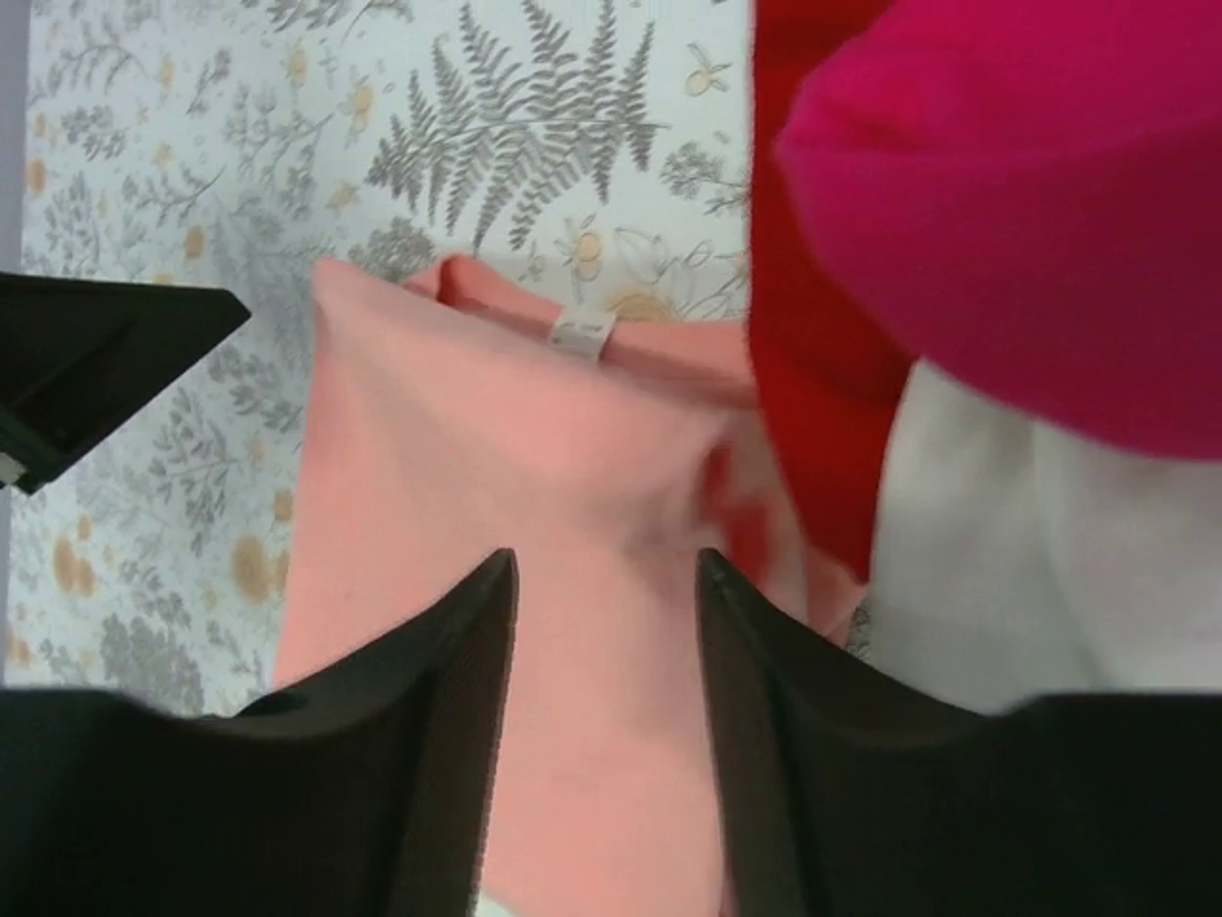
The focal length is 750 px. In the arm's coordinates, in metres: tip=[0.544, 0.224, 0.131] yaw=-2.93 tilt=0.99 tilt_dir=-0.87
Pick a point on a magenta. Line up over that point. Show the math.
Magenta: pixel (1012, 191)
Going straight down, the gripper lands at: (780, 522)
Offset right in the picture: about 0.076 m
Offset up in the picture: about 0.052 m
Picture right, in the arm's axes = (cos(yaw), sin(yaw)) = (cos(-2.93), sin(-2.93)) = (-0.978, -0.210)
Picture up, in the arm's axes = (-sin(yaw), cos(yaw)) = (0.210, -0.978)
Move = offset right * picture right + offset up * picture up = 0.076 * (-0.978, -0.210) + 0.052 * (0.210, -0.978) = (-0.063, -0.067) m
Target = tip + move = (0.544, 0.224) + (-0.063, -0.067) = (0.481, 0.157) m
Distance to move = sqrt((-0.063)^2 + (-0.067)^2) = 0.092 m
Lined up already (within 0.02 m)? 0.092 >= 0.02, so no
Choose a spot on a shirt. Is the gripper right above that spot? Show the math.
Shirt: pixel (440, 421)
Going straight down, the gripper lands at: (780, 522)
Offset right in the picture: about -0.130 m
Offset up in the picture: about 0.031 m
Picture right, in the arm's axes = (cos(yaw), sin(yaw)) = (cos(-2.93), sin(-2.93)) = (-0.978, -0.210)
Picture up, in the arm's axes = (-sin(yaw), cos(yaw)) = (0.210, -0.978)
Move = offset right * picture right + offset up * picture up = -0.130 * (-0.978, -0.210) + 0.031 * (0.210, -0.978) = (0.134, -0.003) m
Target = tip + move = (0.544, 0.224) + (0.134, -0.003) = (0.678, 0.221) m
Distance to move = sqrt(0.134^2 + (-0.003)^2) = 0.134 m
Lined up (within 0.02 m)? 0.134 >= 0.02, so no
